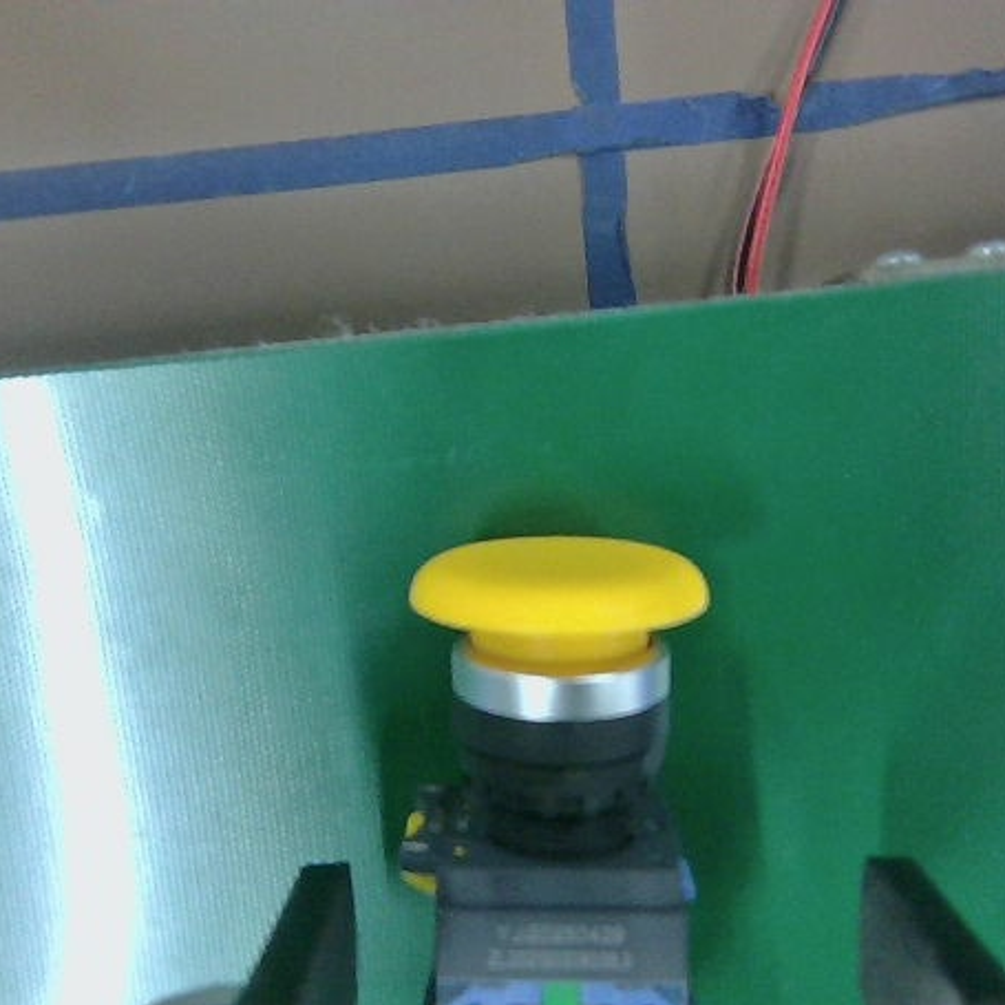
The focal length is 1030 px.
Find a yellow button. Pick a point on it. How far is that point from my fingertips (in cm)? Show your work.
Where the fingertips would meet: at (603, 900), depth: about 16.0 cm
Yellow button: at (546, 606), depth: about 13.8 cm
Forward = object depth - fingertip depth = 13.8 - 16.0 = -2.2 cm
Right of the fingertips: about -0.9 cm
Down from the fingertips: about -4.7 cm
Distance = sqrt(forward^2 + right^2 + down^2) = sqrt((-2.2)^2 + (-0.9)^2 + (-4.7)^2) = 5.3 cm
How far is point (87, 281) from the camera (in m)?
0.223
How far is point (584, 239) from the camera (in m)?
0.222
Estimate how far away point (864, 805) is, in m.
0.162
